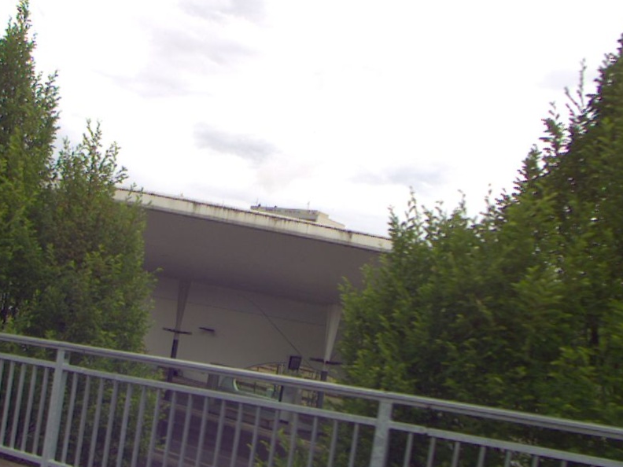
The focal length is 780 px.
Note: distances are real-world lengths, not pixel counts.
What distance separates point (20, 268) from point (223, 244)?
10.5 metres

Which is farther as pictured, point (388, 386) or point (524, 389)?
point (388, 386)

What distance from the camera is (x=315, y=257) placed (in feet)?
58.0

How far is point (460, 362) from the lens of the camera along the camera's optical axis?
4.62 metres

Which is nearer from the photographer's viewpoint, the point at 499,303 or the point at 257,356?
the point at 499,303

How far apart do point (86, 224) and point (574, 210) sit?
422 cm

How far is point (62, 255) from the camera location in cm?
692

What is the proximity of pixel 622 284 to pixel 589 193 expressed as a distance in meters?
1.11

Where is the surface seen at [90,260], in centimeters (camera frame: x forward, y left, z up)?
(666, 194, -21)

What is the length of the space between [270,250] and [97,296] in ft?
34.2

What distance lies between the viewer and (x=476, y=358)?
4.54 m

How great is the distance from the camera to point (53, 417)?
212 inches

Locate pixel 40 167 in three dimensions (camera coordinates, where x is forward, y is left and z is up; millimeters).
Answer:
(7878, 2804, 675)

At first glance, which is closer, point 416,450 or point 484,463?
point 484,463

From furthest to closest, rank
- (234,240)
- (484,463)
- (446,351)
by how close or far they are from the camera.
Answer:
1. (234,240)
2. (446,351)
3. (484,463)

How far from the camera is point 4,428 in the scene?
5.91 metres

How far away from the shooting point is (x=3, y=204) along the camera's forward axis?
6896 mm

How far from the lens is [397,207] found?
5.51 m

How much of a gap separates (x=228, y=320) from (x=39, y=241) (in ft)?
156

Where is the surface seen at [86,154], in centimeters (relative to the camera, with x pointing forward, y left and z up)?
(780, 228, 79)

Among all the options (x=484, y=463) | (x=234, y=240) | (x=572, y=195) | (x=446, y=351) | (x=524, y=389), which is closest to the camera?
(x=484, y=463)

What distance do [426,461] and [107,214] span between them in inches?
159

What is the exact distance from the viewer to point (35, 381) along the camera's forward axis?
223 inches
